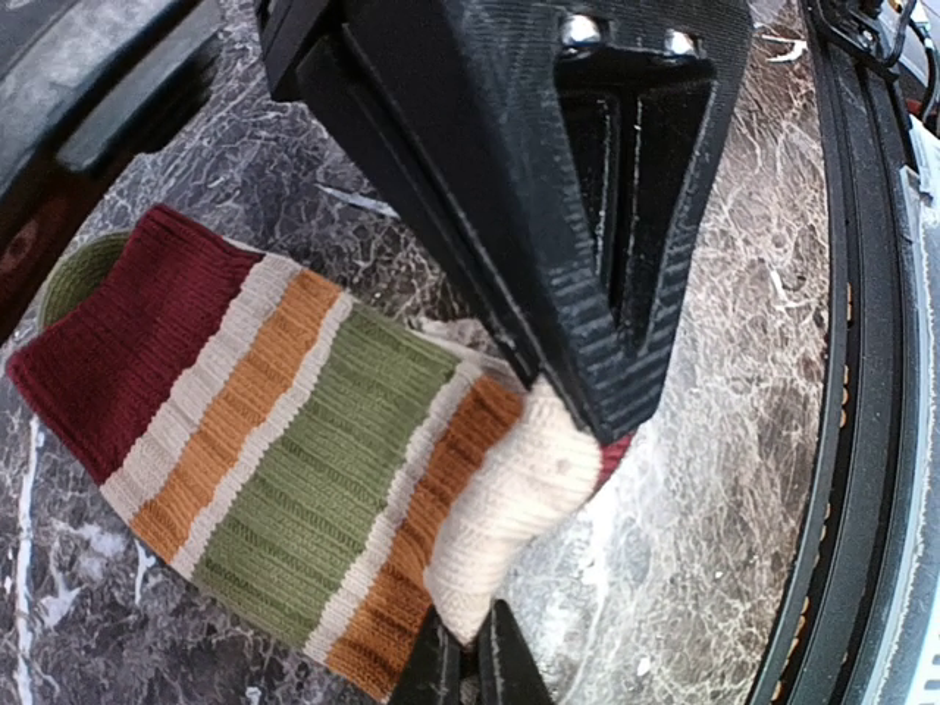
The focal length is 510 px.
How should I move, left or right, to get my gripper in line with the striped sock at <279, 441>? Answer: Left
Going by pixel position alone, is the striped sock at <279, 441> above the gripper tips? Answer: Yes
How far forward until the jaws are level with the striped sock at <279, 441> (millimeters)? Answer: 36 mm
